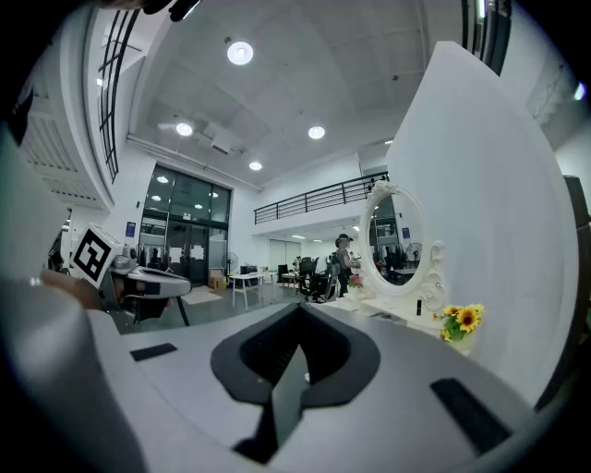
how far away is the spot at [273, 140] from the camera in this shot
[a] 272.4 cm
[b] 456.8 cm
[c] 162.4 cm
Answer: b
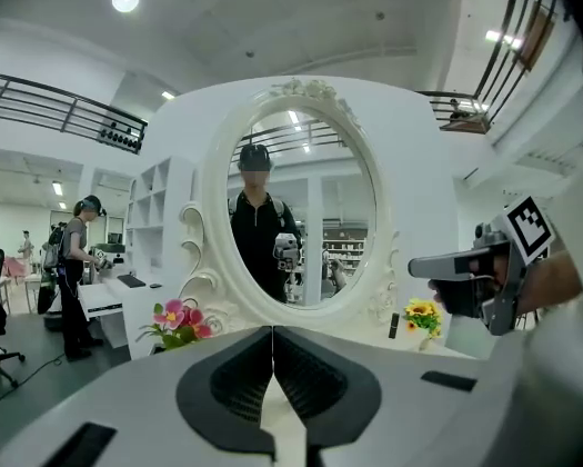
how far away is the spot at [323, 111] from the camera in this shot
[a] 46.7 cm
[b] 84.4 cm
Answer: a
